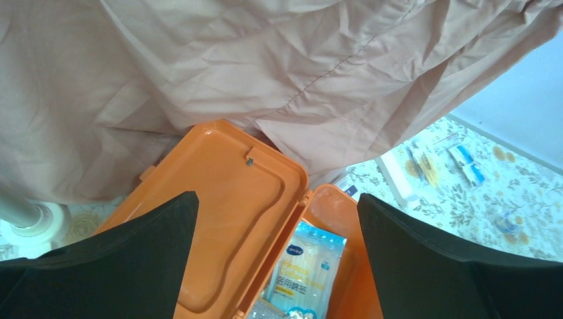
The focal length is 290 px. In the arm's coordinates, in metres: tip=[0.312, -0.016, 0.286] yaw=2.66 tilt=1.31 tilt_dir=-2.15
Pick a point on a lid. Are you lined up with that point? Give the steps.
Lid: pixel (247, 182)
Spot straight below the gripper: (222, 245)
Offset right in the image ≈ 0.024 m
Offset up in the image ≈ 0.076 m
Image right, in the arm's axes = (cos(yaw), sin(yaw)) = (cos(2.66), sin(2.66)) = (-0.886, 0.463)
Image up, in the arm's axes = (-sin(yaw), cos(yaw)) = (-0.463, -0.886)
Move = offset right × image right + offset up × image up = 0.024 × (-0.886, 0.463) + 0.076 × (-0.463, -0.886) = (-0.056, -0.056) m
New position = tip + move = (0.312, -0.016) + (-0.056, -0.056) = (0.256, -0.072) m
Distance to move = √((-0.056)² + (-0.056)²) = 0.079 m
Lined up (within 0.02 m)? 0.079 ≥ 0.02, so no
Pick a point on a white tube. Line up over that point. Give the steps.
White tube: pixel (20, 212)
Spot straight below the gripper: (222, 245)
Offset right in the image ≈ -0.194 m
Offset up in the image ≈ 0.022 m
Image right, in the arm's axes = (cos(yaw), sin(yaw)) = (cos(2.66), sin(2.66)) = (-0.886, 0.463)
Image up, in the arm's axes = (-sin(yaw), cos(yaw)) = (-0.463, -0.886)
Move = offset right × image right + offset up × image up = -0.194 × (-0.886, 0.463) + 0.022 × (-0.463, -0.886) = (0.162, -0.109) m
New position = tip + move = (0.312, -0.016) + (0.162, -0.109) = (0.474, -0.125) m
Distance to move = √(0.162² + (-0.109)²) = 0.195 m
Lined up already (within 0.02 m)? 0.195 ≥ 0.02, so no
